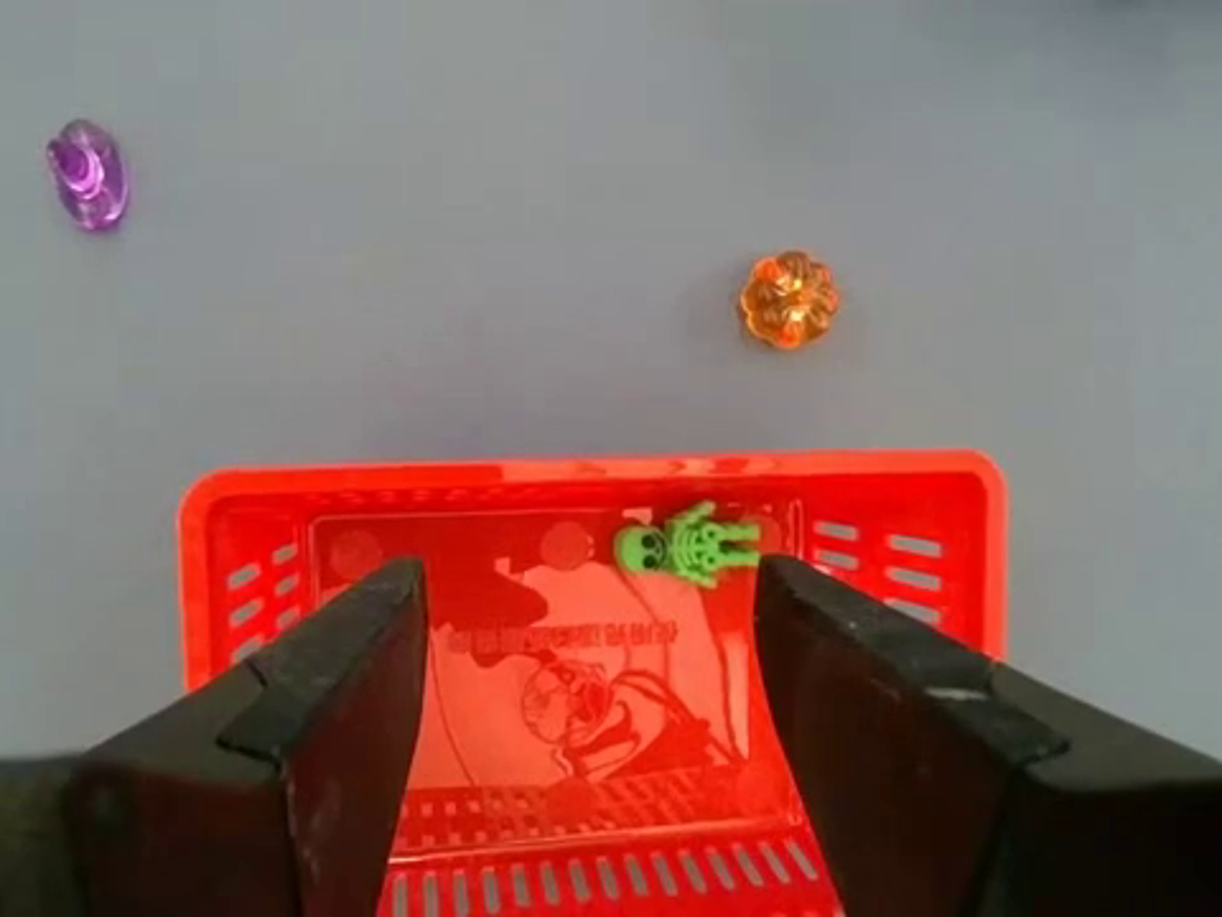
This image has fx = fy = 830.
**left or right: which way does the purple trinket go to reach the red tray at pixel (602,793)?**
Right.

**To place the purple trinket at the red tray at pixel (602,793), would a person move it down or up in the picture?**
Down.

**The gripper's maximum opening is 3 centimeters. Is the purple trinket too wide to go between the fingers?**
No.

